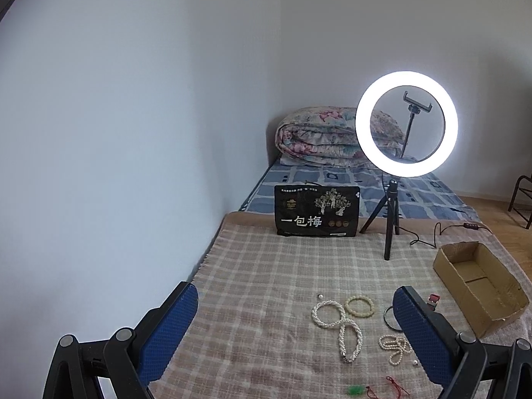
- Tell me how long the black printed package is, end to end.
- Roughly 247 millimeters
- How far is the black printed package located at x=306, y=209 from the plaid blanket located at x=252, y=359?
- Roughly 439 millimeters
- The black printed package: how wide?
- Roughly 152 millimeters
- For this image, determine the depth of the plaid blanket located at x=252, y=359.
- Roughly 366 millimeters
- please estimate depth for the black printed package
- Roughly 686 millimeters
